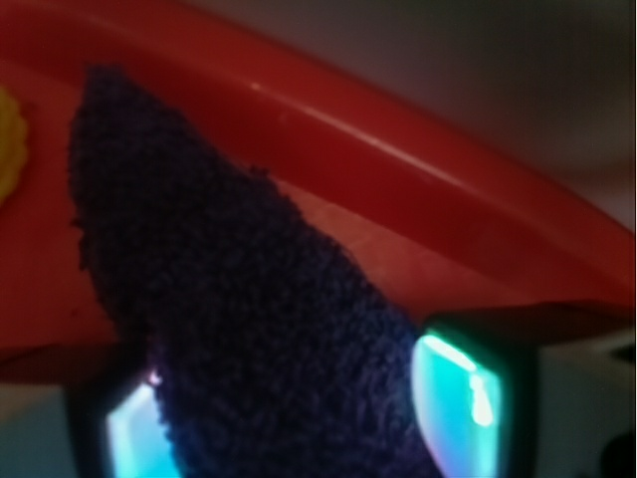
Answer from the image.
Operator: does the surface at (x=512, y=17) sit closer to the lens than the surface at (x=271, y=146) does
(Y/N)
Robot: N
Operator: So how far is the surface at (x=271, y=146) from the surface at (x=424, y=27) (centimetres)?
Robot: Around 6.0 cm, point to point.
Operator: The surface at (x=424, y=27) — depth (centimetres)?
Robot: Looks like 8.9 cm.
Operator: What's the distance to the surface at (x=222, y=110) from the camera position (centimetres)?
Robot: Roughly 7.1 cm.
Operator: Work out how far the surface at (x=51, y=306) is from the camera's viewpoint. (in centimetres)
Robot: Roughly 6.1 cm from the viewpoint.
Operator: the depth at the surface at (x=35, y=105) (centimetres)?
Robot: It's roughly 7.2 cm from the lens.
